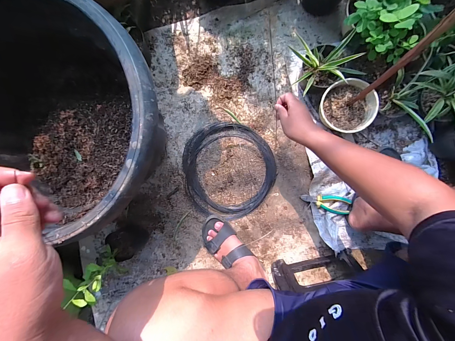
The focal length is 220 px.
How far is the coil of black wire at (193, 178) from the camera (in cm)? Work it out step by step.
Edges: (229, 121), (229, 219)
Real size ≈ 32.7 cm
Size in pixels = 219 - 121 = 98 px
Distance from the camera = focal length · real size / size in pixels = 220 · 32.7 / 98 = 73.4 cm
